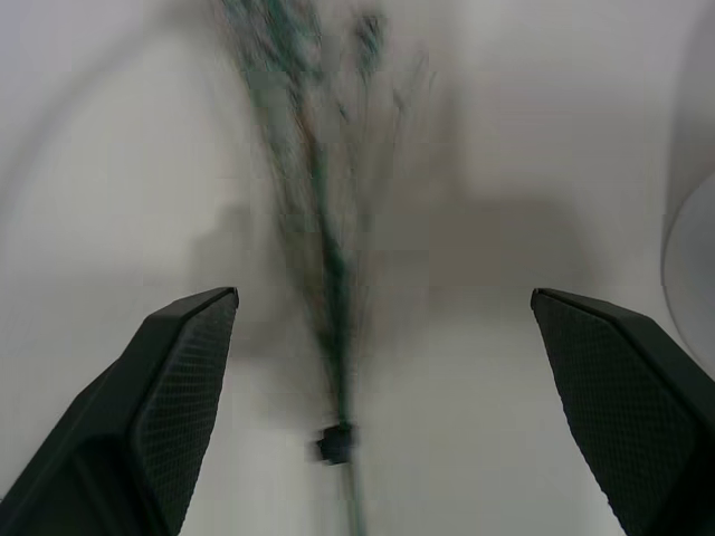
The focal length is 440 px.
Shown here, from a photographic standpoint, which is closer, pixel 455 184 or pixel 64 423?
pixel 64 423

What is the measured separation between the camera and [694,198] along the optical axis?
0.124 meters

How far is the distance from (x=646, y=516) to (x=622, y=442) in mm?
11

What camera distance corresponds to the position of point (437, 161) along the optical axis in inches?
4.78

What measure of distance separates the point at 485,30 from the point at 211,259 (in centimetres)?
9.8

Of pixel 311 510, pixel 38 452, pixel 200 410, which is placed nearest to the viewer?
pixel 38 452

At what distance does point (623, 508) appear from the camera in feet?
0.230

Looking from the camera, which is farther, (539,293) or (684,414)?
(539,293)

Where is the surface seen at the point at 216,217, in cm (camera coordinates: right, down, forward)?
(-3.8, -1.5, 11.9)

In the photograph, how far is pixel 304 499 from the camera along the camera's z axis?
11.2 cm

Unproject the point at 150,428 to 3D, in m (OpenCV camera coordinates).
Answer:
(-0.029, 0.022, 0.062)

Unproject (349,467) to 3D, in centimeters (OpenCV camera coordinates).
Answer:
(-0.2, 5.0, 11.3)

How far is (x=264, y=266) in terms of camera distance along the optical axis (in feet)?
0.387

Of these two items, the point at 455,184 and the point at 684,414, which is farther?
the point at 455,184

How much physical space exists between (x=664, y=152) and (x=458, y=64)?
64mm

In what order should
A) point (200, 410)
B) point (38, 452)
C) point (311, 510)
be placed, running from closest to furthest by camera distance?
point (38, 452), point (200, 410), point (311, 510)

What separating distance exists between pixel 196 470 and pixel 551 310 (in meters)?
0.078

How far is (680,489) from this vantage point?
0.060 m

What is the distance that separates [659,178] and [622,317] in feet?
0.237

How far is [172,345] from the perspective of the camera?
6.9 cm

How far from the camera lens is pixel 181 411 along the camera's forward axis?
0.071 metres

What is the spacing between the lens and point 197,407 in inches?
3.06

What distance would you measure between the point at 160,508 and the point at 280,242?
0.070 metres
